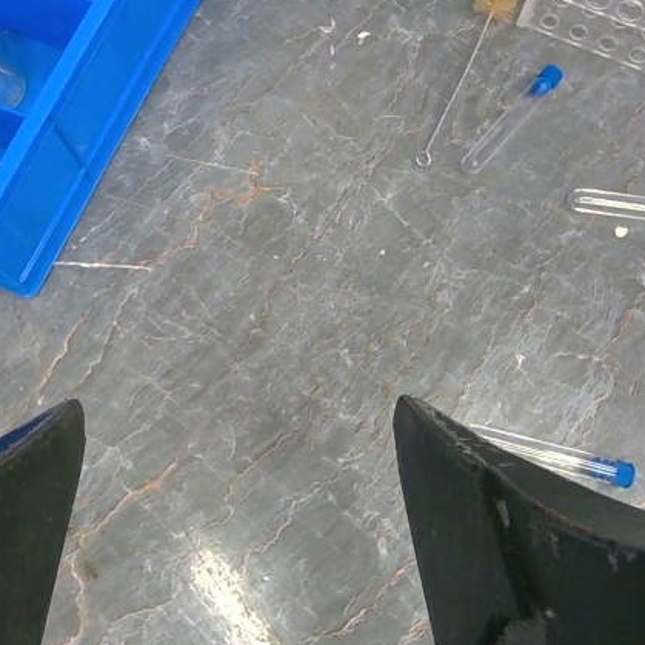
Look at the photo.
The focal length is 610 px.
How far should the hand move laterally to line up with the blue-capped test tube at (573, 464)? (in inches) Answer: 6.8 in to the right
distance left right from fingers to the tan brush at (488, 3)? (in inches) Answer: 6.3 in to the right
How much reach is still needed along the approach axis to get level with the blue-capped test tube at (573, 464)? (in inches) Answer: 2.6 in
